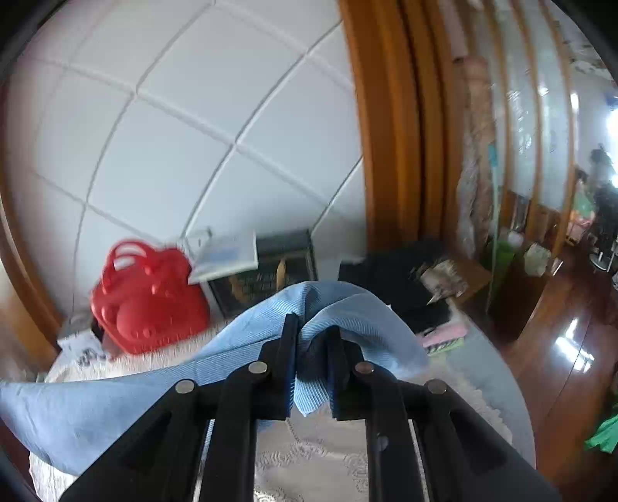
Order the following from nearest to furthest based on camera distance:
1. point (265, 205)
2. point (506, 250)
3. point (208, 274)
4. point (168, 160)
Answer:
point (208, 274) → point (168, 160) → point (265, 205) → point (506, 250)

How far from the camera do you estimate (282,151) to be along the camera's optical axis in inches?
27.92

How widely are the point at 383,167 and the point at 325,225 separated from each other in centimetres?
31.0

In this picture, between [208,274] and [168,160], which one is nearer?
[208,274]

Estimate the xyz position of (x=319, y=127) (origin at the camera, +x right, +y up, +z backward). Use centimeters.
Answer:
(3.5, 45.0, -69.8)

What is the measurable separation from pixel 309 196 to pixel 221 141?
0.358 m

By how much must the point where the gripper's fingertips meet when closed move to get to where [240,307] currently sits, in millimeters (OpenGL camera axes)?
(-184, -83, -486)

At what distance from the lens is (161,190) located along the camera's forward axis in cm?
64.1

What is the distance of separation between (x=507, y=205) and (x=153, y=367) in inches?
68.82

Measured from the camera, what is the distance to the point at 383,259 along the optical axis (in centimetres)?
49.4

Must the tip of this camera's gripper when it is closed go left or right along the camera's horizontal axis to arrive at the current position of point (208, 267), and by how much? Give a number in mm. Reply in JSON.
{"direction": "left", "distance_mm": 229}

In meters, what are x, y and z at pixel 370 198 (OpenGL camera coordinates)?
(0.229, 0.242, -0.842)

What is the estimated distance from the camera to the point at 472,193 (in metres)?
0.949

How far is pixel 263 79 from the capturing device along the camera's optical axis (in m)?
0.560

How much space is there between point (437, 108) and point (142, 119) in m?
1.008

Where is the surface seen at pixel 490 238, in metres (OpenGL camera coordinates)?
(1.063, 0.145, -1.095)

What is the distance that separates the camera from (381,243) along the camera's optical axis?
3.126 feet

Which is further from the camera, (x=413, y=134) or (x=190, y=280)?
(x=413, y=134)

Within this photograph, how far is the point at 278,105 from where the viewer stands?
24.45 inches

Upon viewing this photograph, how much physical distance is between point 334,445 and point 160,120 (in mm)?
927

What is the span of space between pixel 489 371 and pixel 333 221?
72.9cm

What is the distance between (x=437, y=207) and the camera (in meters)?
0.907

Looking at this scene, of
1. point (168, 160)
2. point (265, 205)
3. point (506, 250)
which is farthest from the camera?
point (506, 250)

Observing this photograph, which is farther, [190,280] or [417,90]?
[417,90]

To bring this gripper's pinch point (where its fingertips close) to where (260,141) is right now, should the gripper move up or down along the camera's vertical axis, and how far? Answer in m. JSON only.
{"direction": "up", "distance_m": 0.421}

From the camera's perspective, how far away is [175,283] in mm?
482

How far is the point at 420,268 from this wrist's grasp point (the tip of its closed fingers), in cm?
40.3
